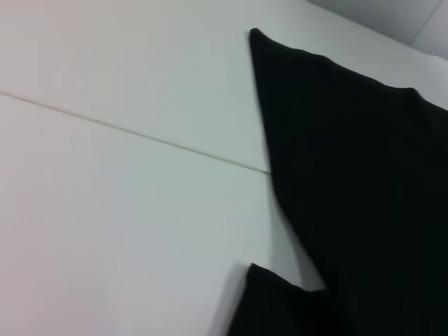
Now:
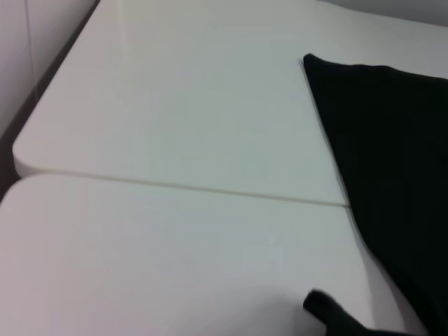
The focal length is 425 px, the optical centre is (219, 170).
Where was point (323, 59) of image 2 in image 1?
[269, 37]
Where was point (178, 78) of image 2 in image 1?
[121, 22]
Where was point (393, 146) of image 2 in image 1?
[318, 129]
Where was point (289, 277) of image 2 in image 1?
[202, 227]
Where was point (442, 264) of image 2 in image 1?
[343, 236]
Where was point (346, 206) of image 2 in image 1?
[266, 173]
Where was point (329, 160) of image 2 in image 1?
[258, 130]
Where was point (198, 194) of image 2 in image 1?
[124, 137]
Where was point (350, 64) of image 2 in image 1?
[293, 48]
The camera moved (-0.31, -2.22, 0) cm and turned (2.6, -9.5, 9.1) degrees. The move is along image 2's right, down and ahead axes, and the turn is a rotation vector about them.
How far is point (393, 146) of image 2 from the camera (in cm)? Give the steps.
Same point in image 1: (318, 129)
Lens distortion: small
With the camera's turn undone = (318, 129) rotated by (-2.6, 9.5, -9.1) degrees = (388, 125)
Parallax in y = 125 - 146 = -21 px
Pixels from centre = 125 - 170 = -45 px
Depth = (focal length * move down - pixels from centre * move ahead) / parallax = (425 * (-2.22) - (-45) * 0) / (-21) = (-943.5 - 0) / (-21) = -943.5 / (-21) = 44.9 cm
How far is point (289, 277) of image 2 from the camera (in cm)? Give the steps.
Same point in image 1: (202, 227)
Lens distortion: small
With the camera's turn undone = (202, 227) rotated by (-2.6, 9.5, -9.1) degrees = (284, 244)
Parallax in y = 244 - 277 = -33 px
Pixels from centre = 244 - 170 = 74 px
Depth = (focal length * move down - pixels from centre * move ahead) / parallax = (425 * (-2.22) - 74 * 0) / (-33) = (-943.5 - 0) / (-33) = -943.5 / (-33) = 28.6 cm
